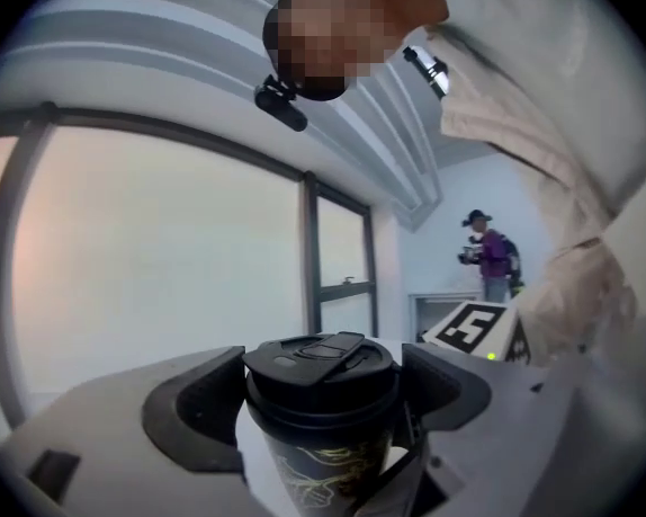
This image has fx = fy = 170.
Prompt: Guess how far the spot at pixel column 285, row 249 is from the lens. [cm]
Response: Estimated at 112.6 centimetres.

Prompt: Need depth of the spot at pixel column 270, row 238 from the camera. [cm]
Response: Looks like 105.2 centimetres.

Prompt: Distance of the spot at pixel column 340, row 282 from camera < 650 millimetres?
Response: No.

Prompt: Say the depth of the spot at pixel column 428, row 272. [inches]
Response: I'd say 83.8 inches.

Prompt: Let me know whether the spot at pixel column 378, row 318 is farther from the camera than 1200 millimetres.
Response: Yes.

